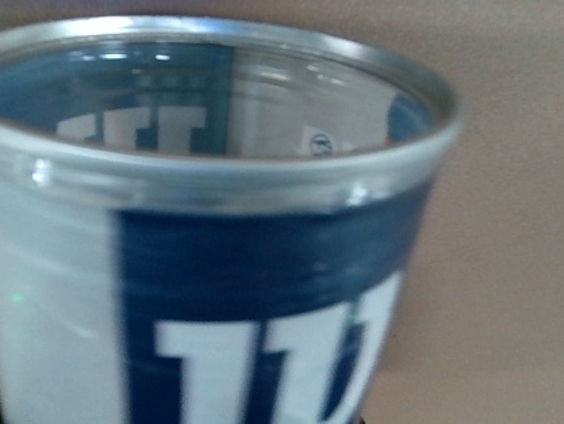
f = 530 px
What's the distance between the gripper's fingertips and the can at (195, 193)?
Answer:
Approximately 0.099 m.
